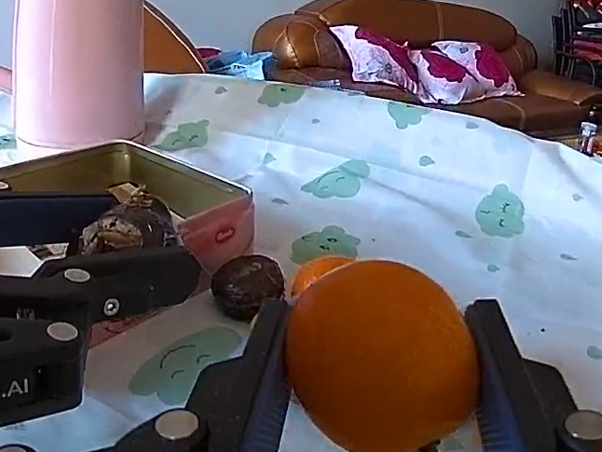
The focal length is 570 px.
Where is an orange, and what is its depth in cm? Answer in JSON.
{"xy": [381, 356], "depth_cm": 9.3}
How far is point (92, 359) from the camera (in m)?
0.242
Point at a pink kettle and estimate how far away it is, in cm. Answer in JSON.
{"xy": [71, 78], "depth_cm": 46.2}
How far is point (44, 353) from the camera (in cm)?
9.5
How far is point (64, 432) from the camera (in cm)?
19.2
